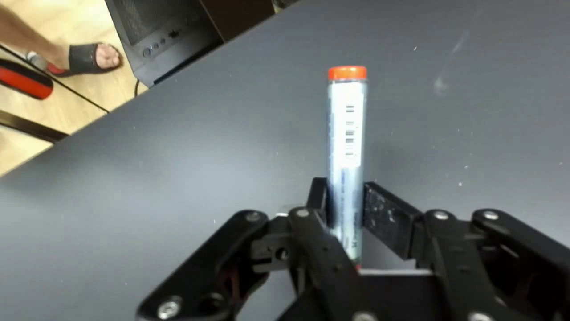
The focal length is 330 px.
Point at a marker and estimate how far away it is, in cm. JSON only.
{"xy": [347, 76], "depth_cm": 14.2}
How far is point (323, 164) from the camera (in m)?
0.241
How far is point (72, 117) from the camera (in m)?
1.300
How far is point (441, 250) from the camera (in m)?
0.096
